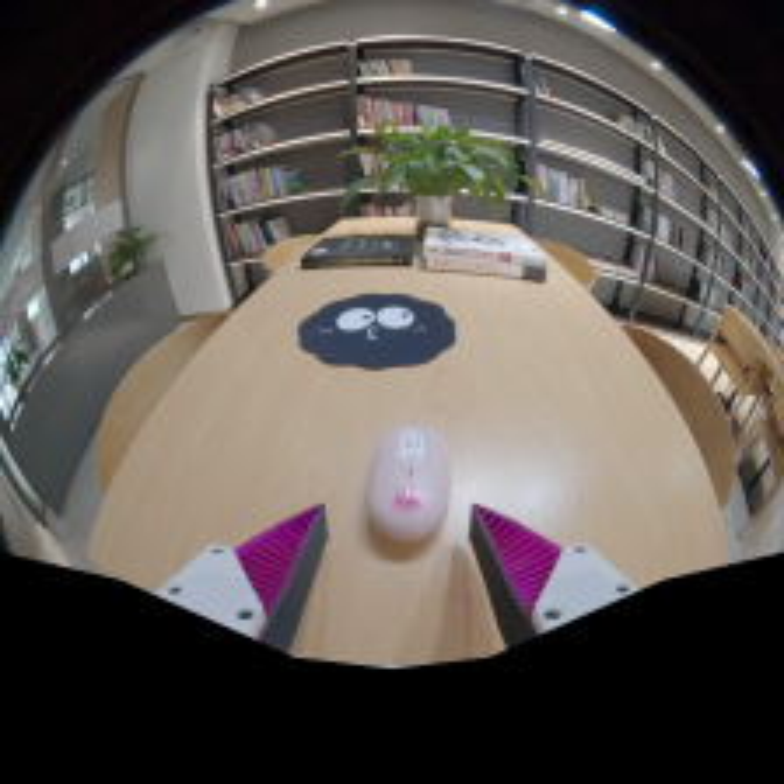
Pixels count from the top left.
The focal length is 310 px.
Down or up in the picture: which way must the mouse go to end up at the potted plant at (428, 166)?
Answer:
up
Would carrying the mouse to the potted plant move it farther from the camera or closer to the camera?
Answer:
farther
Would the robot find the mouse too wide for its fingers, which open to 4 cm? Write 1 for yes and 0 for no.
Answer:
1
